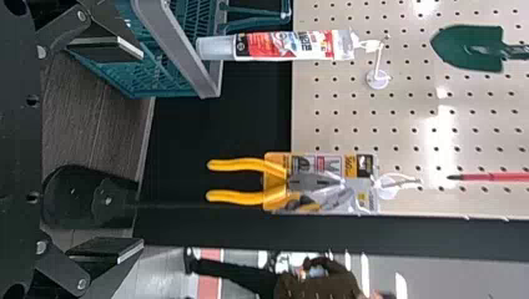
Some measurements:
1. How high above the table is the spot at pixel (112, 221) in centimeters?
0.0 centimeters.
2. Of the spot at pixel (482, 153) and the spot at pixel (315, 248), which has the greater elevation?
The spot at pixel (482, 153).
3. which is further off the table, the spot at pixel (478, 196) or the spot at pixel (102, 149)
The spot at pixel (478, 196).
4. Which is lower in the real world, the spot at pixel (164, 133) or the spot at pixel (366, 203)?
The spot at pixel (164, 133).
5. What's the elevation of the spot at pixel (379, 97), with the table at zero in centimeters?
40.5 centimeters.
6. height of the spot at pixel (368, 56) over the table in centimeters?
39.7 centimeters.
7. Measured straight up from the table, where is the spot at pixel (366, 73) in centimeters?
39.0 centimeters.
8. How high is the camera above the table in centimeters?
27.9 centimeters.
